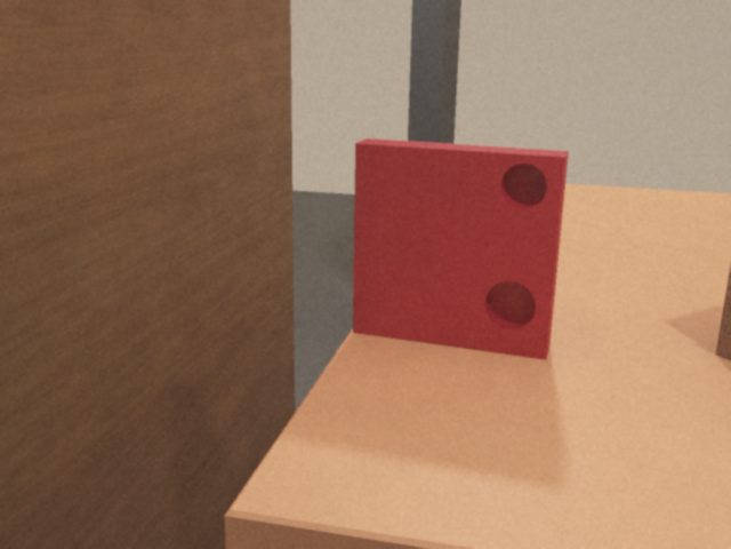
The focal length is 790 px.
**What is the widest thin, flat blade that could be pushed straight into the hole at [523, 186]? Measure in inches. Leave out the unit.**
1.1

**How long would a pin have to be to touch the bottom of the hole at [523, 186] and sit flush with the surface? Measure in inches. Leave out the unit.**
0.6

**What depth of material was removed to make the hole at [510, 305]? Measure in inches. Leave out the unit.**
0.5

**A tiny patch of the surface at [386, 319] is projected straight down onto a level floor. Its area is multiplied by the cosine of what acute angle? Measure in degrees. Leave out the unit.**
90

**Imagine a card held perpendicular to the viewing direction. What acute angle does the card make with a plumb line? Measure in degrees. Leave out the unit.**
18

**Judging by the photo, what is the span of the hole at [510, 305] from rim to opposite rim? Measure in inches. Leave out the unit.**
1.2

